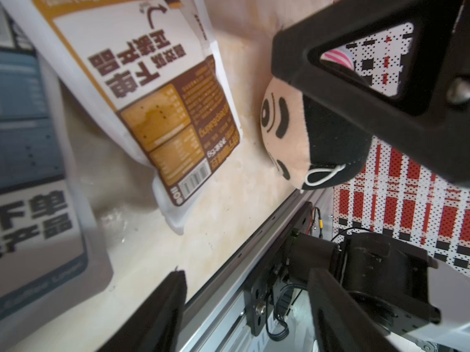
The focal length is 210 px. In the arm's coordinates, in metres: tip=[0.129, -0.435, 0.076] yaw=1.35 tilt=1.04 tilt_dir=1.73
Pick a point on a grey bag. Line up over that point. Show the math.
Grey bag: at (2, 139)
Going straight down, the gripper lands at: (155, 240)
Offset right in the image ~ -0.059 m
Offset up in the image ~ 0.061 m
Image right, in the arm's axes = (cos(yaw), sin(yaw)) = (cos(1.35), sin(1.35)) = (0.219, 0.976)
Image up, in the arm's axes = (-sin(yaw), cos(yaw)) = (-0.976, 0.219)
Move = offset right * image right + offset up * image up = -0.059 * (0.219, 0.976) + 0.061 * (-0.976, 0.219) = (-0.072, -0.044) m
Target = tip + move = (0.129, -0.435) + (-0.072, -0.044) = (0.057, -0.479) m
Length of the move = sqrt((-0.072)**2 + (-0.044)**2) = 0.084 m
Already lined up (within 0.02 m)? 0.084 >= 0.02, so no
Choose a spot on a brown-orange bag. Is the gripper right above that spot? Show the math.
Brown-orange bag: at (151, 83)
Going straight down, the gripper lands at: (155, 240)
Offset right in the image ~ -0.014 m
Offset up in the image ~ 0.082 m
Image right, in the arm's axes = (cos(yaw), sin(yaw)) = (cos(1.35), sin(1.35)) = (0.219, 0.976)
Image up, in the arm's axes = (-sin(yaw), cos(yaw)) = (-0.976, 0.219)
Move = offset right * image right + offset up * image up = -0.014 * (0.219, 0.976) + 0.082 * (-0.976, 0.219) = (-0.083, 0.004) m
Target = tip + move = (0.129, -0.435) + (-0.083, 0.004) = (0.046, -0.431) m
Length of the move = sqrt((-0.083)**2 + 0.004**2) = 0.083 m
Lined up (within 0.02 m)? 0.083 >= 0.02, so no
